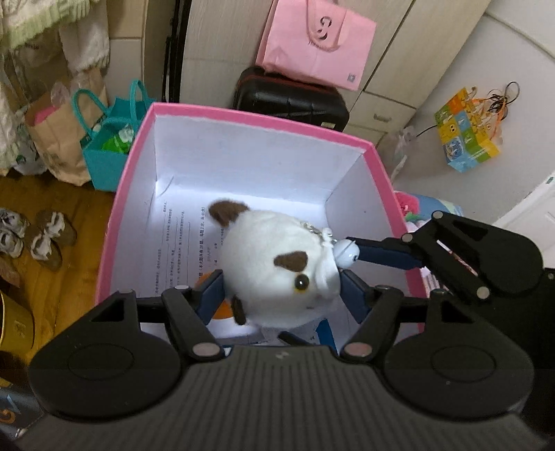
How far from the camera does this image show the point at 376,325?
70mm

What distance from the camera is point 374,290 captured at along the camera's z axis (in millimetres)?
105

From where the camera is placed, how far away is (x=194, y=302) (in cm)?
10.3

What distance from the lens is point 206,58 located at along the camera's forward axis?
705 millimetres

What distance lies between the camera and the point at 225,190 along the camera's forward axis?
0.884ft

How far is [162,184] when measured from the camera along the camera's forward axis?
9.55 inches

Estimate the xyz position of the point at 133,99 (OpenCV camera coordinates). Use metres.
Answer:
(-0.404, -0.316, 0.576)

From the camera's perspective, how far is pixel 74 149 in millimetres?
607

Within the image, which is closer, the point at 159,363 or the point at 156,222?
the point at 159,363

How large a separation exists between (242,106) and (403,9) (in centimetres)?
66.3

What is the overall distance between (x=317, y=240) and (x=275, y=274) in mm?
32

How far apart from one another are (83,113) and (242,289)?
2.750ft

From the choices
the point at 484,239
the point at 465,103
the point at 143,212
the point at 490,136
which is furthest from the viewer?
the point at 465,103

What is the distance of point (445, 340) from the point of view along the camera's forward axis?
0.055 meters

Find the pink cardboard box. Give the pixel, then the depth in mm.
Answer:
(242,116), 195 mm

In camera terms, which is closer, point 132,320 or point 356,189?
point 132,320

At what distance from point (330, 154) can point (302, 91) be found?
0.556 m

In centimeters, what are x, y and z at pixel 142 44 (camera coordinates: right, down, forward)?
(-49.2, -60.5, 67.9)
